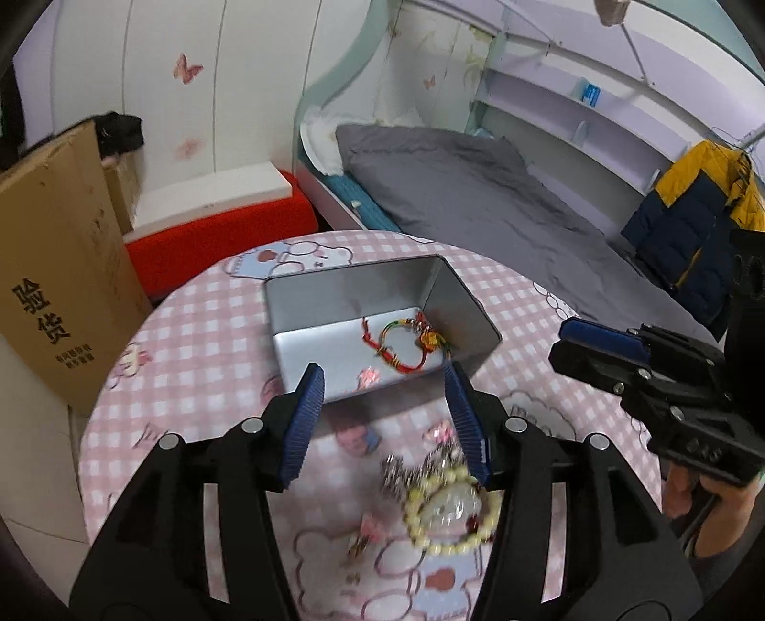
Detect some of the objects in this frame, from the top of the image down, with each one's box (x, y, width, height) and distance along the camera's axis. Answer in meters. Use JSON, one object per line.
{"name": "small blue box", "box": [581, 84, 20, 24], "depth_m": 0.944}
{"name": "white pillow", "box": [300, 106, 125, 70], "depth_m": 1.118}
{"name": "gray bed sheet", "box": [337, 125, 379, 218], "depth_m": 0.998}
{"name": "red storage stool", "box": [127, 171, 191, 129], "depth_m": 0.824}
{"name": "gray storage box", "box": [264, 256, 238, 158], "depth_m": 0.233}
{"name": "red braided bracelet", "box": [362, 312, 88, 62], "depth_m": 0.249}
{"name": "pink hair clip", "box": [357, 367, 23, 22], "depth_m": 0.221}
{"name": "pink hair clip", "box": [423, 420, 32, 25], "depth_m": 0.196}
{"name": "pink hair clip", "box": [348, 513, 39, 46], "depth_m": 0.142}

